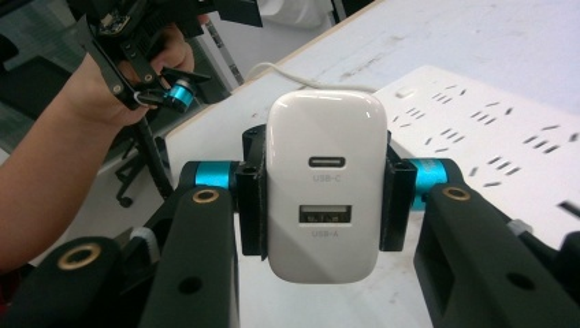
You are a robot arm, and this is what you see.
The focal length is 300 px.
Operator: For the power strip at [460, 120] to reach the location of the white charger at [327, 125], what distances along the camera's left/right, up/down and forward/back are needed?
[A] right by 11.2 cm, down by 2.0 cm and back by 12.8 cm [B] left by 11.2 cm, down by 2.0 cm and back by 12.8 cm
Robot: B
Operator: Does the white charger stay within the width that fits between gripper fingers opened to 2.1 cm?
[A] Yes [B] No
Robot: B
